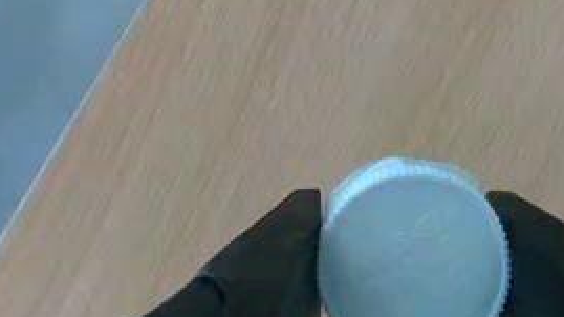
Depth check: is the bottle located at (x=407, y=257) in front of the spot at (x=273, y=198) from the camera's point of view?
yes
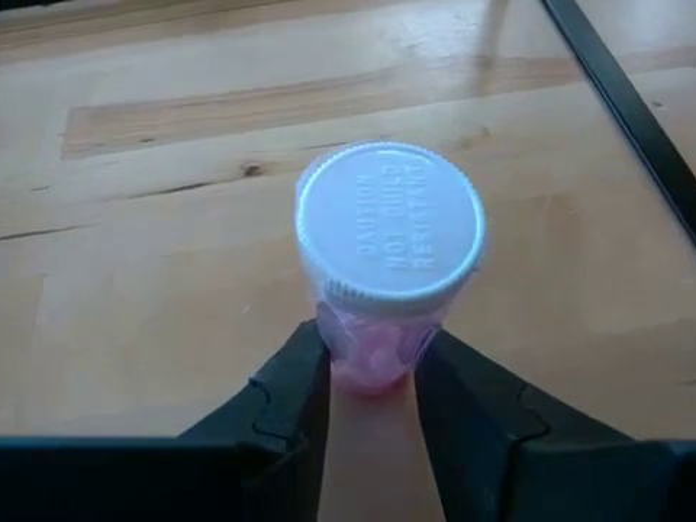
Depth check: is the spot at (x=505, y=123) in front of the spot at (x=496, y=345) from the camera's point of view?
no
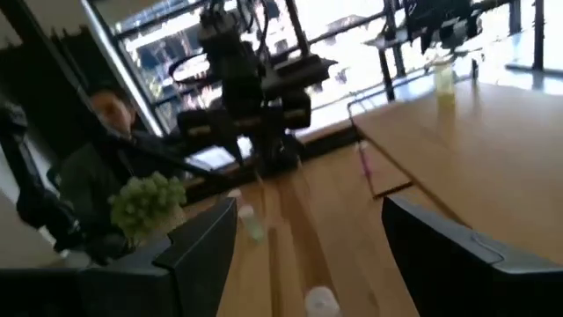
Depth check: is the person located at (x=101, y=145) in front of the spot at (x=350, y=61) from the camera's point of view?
yes
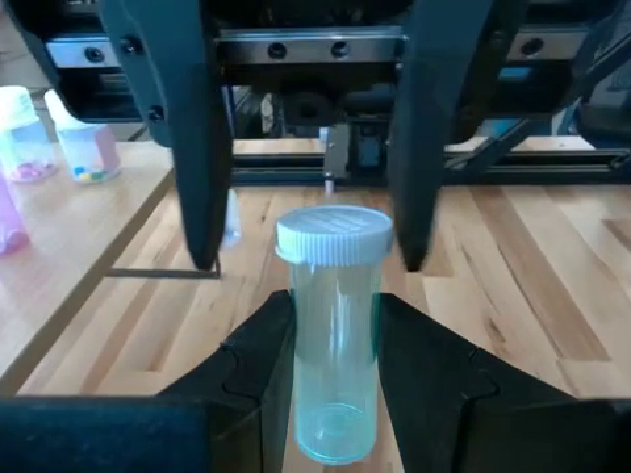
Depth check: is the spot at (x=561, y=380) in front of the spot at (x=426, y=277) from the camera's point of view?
yes
